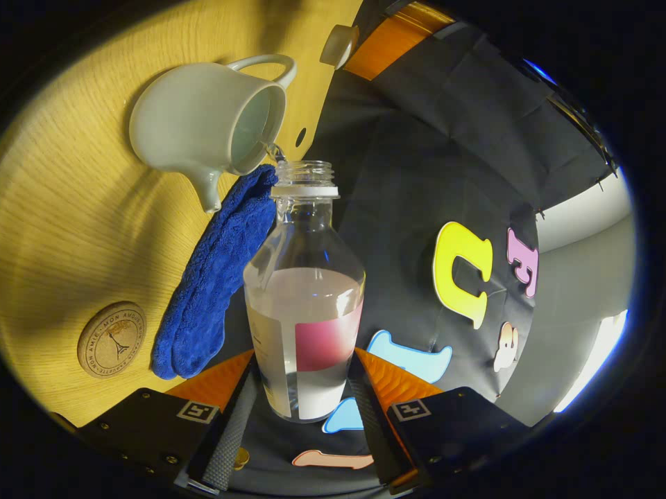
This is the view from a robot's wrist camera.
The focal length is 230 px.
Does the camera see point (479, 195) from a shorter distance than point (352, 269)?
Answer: no
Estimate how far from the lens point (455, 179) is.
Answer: about 651mm
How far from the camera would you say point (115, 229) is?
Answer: about 104mm
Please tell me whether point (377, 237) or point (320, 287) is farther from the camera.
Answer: point (377, 237)
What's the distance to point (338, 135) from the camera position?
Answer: about 607mm
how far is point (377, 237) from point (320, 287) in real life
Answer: about 464mm
